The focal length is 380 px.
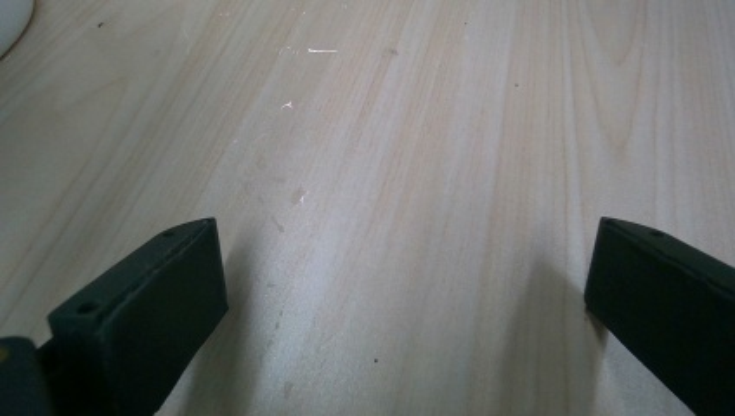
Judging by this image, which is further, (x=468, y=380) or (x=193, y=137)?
(x=193, y=137)

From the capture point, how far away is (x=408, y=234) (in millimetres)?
104

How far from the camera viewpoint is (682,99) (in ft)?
0.42

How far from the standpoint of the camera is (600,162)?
0.380 ft

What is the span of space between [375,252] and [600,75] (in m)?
0.10

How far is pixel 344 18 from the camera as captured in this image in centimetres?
14.5

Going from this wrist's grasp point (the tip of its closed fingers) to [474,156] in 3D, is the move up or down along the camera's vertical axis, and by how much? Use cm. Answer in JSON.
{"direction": "up", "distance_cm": 2.3}

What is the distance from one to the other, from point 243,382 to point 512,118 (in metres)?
0.11

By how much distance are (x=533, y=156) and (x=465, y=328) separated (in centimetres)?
5.8

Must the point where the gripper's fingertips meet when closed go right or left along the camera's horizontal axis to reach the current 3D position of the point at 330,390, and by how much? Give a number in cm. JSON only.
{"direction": "left", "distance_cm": 1.8}

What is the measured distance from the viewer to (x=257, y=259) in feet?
0.33

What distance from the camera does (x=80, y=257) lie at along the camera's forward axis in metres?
0.10

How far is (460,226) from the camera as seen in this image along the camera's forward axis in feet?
0.35

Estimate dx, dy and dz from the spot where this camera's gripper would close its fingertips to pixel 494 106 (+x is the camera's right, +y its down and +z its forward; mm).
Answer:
(33, -41, 12)

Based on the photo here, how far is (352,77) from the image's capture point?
0.429 ft

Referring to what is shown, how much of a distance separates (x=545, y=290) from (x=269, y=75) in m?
0.11

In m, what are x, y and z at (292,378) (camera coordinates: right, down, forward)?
(-0.018, 0.040, 0.088)

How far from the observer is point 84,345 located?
0.05m

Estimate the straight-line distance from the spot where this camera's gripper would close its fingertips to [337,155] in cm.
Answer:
3.1

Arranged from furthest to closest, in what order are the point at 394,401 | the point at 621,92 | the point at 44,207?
the point at 621,92 → the point at 44,207 → the point at 394,401

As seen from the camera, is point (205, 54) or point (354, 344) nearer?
point (354, 344)

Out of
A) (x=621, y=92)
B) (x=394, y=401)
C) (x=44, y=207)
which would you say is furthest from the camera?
(x=621, y=92)

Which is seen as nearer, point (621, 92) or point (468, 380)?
point (468, 380)

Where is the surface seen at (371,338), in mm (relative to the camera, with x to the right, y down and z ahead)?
(1, 32, 92)

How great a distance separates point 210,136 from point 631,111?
5.47 inches

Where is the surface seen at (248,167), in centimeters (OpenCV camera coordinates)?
(-3.6, -1.2, 11.4)
